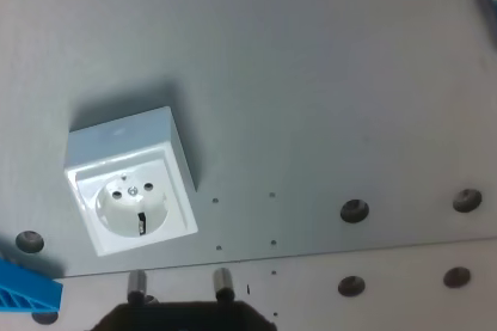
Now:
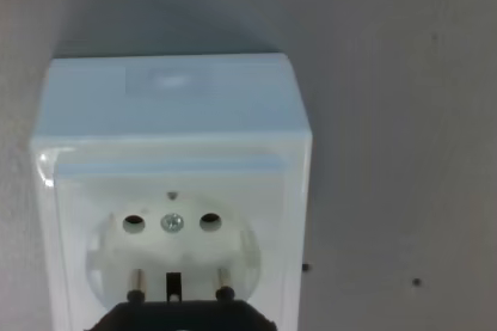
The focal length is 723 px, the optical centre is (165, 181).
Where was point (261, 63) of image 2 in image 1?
[155, 114]
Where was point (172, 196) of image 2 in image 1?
[124, 178]
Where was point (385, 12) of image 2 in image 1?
[203, 79]
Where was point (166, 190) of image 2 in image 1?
[121, 176]
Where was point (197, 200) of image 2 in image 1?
[138, 177]
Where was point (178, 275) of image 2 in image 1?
[143, 213]
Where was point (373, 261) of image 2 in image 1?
[246, 189]
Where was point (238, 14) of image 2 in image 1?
[141, 95]
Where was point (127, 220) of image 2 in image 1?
[113, 194]
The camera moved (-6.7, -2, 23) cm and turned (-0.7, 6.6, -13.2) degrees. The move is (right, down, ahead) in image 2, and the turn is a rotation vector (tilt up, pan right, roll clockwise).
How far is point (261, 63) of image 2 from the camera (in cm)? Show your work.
Match in image 1: (155, 114)
Lens distortion: small
Without the rotation = (155, 114) rotated by (0.7, -6.6, 13.2) degrees = (89, 95)
Shift in x = 89 − 261 = -172 px
Pixels from centre = 89 − 165 = -76 px
Depth = (focal length × move right − pixels from centre × move ahead) / shift = (723 × (-6.7) − (-76) × 23) / (-172) = (-4844.1 − (-1748)) / (-172) = -3096.1 / (-172) = 18.0 cm
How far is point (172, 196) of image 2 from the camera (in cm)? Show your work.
Match in image 1: (124, 178)
Lens distortion: small
Without the rotation = (124, 178) rotated by (0.7, -6.6, 13.2) degrees = (43, 150)
Shift in x = 43 − 172 = -129 px
Pixels from centre = 43 − 165 = -122 px
Depth = (focal length × move right − pixels from centre × move ahead) / shift = (723 × (-6.7) − (-122) × 23) / (-129) = (-4844.1 − (-2806)) / (-129) = -2038.1 / (-129) = 15.8 cm
